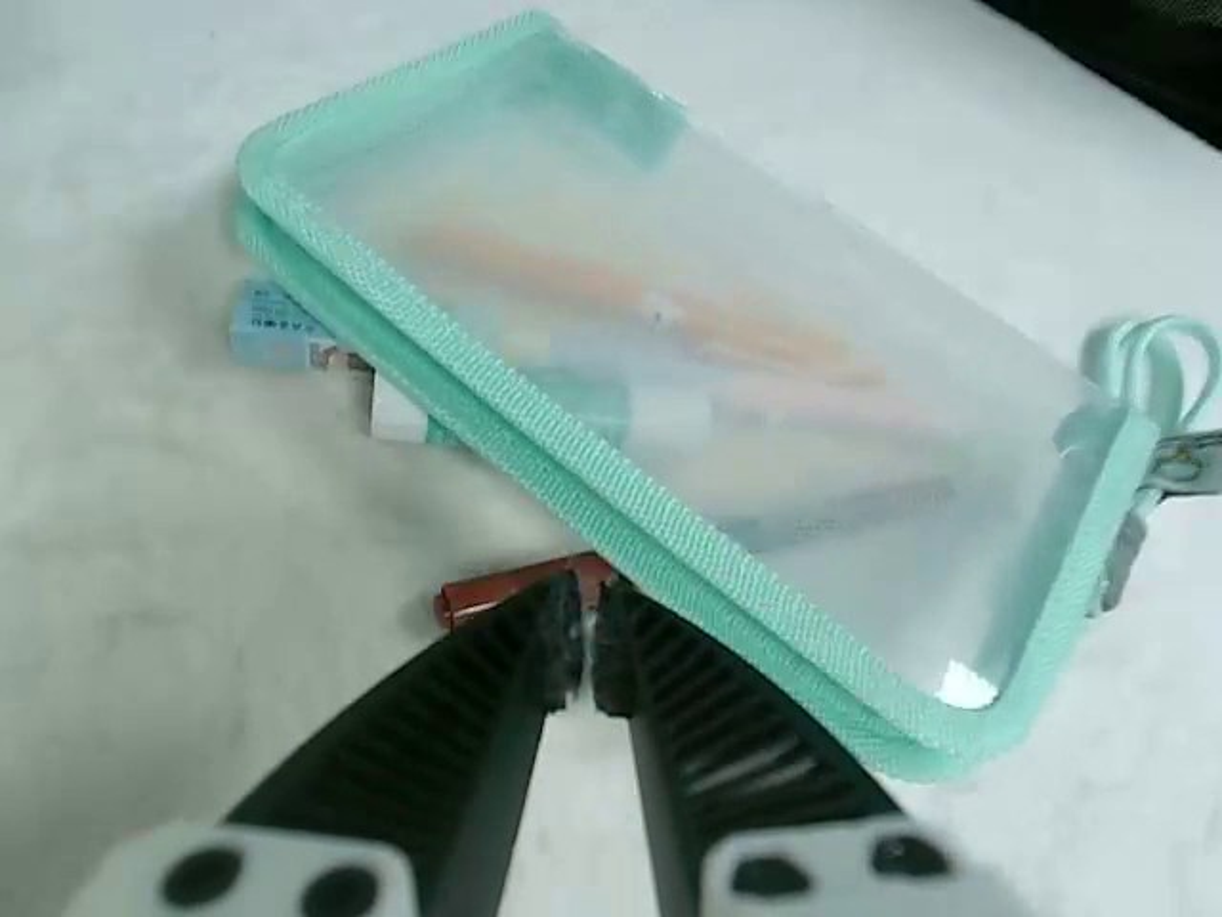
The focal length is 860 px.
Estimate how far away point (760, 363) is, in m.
0.248
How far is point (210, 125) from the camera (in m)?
0.232
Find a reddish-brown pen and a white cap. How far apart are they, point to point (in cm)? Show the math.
Reddish-brown pen: pixel (461, 600), depth ≈ 18.5 cm
White cap: pixel (396, 419), depth ≈ 19.4 cm
Difference across the image ≈ 4.3 cm
Depth difference = 19.4 − 18.5 = 0.9 cm
Total distance = √(difference across the image² + depth difference²) = √(4.3² + 0.9²) = 4.4 cm
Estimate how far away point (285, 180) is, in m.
0.194
